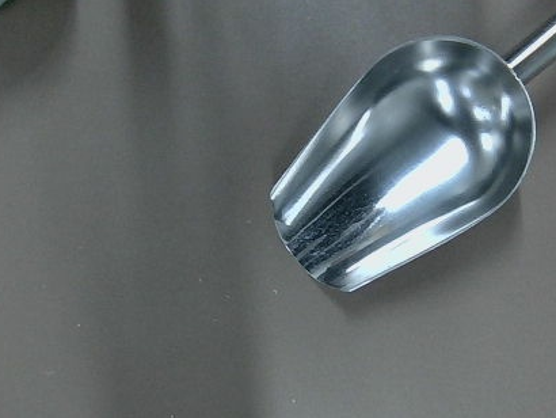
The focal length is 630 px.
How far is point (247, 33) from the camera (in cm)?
36.2
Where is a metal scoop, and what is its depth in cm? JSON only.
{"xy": [421, 152], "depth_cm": 33.6}
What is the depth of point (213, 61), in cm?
36.2
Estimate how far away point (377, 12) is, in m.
0.360
